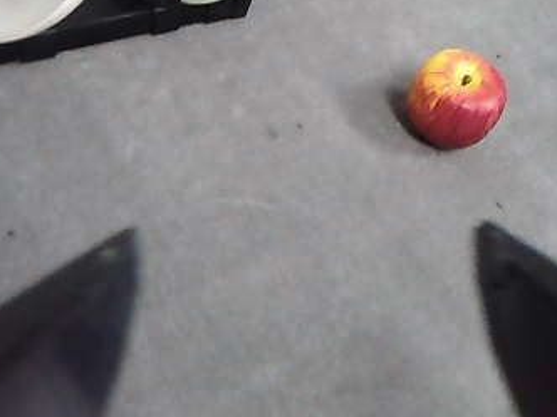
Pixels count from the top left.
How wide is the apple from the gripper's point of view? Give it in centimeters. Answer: Approximately 8 centimeters.
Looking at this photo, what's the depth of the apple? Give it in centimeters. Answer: Approximately 56 centimeters.
